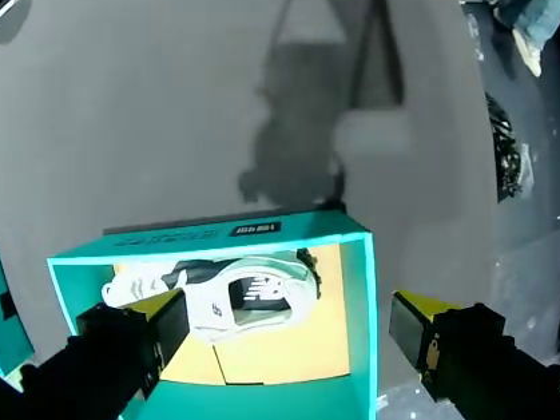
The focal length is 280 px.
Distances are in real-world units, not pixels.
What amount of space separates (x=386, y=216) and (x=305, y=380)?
0.30 meters

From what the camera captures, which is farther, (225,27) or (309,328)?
(309,328)

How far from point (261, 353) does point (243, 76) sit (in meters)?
0.41

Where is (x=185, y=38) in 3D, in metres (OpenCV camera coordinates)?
(-0.147, -0.251, 0.348)

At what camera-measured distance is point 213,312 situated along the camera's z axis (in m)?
0.29

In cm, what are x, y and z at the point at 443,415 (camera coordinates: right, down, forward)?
(106.3, 143.8, 130.8)

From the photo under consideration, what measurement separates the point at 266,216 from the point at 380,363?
0.32m

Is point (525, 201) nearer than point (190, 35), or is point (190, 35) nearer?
point (190, 35)

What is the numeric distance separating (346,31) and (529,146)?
4.952 feet

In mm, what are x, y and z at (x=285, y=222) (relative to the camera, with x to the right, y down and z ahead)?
(6, 15, 332)

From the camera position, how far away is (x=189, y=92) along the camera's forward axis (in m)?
0.36

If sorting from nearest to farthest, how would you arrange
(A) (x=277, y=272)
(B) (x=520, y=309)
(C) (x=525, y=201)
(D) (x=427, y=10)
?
(A) (x=277, y=272), (D) (x=427, y=10), (C) (x=525, y=201), (B) (x=520, y=309)

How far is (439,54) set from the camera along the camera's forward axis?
0.34 metres

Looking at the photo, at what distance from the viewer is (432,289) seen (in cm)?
39.7

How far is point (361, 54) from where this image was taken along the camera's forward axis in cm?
34.7

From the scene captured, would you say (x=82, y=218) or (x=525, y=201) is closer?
(x=82, y=218)

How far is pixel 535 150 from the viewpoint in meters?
1.10

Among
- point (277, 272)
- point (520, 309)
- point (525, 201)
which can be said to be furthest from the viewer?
point (520, 309)

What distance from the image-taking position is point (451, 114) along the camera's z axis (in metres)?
0.36

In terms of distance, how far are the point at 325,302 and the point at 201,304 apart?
0.19 m

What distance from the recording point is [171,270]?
1.084ft

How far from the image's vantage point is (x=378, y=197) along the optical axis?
1.236 ft

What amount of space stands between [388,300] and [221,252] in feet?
0.93
